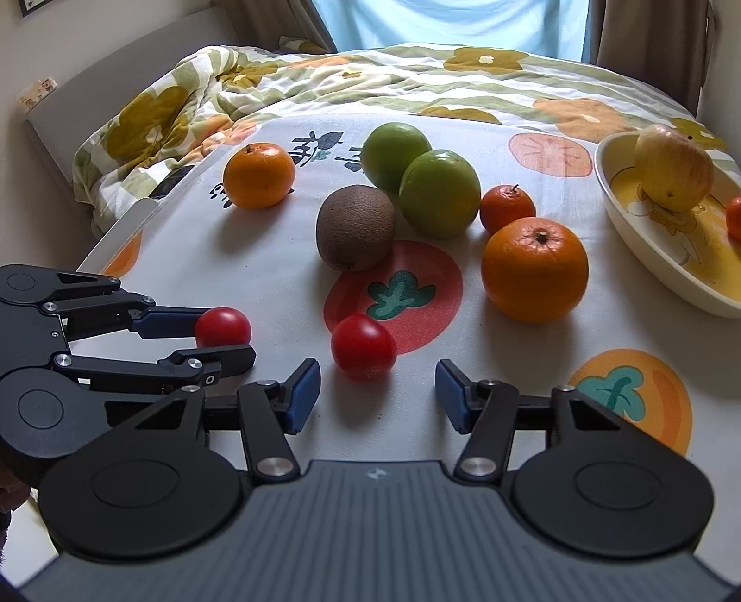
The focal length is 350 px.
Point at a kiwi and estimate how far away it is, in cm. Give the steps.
Location: (355, 234)
Edge pixels: (316, 226), (394, 229)
Apparent span = √((394 − 316)² + (229 − 226)²) = 78 px
Real span ≈ 4.8 cm
Distance from the camera = focal length × real span ÷ apparent span = 350 × 4.8 ÷ 78 = 21.5 cm
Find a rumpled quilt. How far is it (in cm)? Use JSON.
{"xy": [176, 116], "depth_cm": 81.4}
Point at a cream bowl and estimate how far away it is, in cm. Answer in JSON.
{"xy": [665, 266], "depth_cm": 14.3}
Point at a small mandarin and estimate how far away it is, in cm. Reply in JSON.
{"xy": [507, 208], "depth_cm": 19.8}
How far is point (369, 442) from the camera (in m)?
0.150
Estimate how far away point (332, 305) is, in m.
0.203
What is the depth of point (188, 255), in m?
0.257
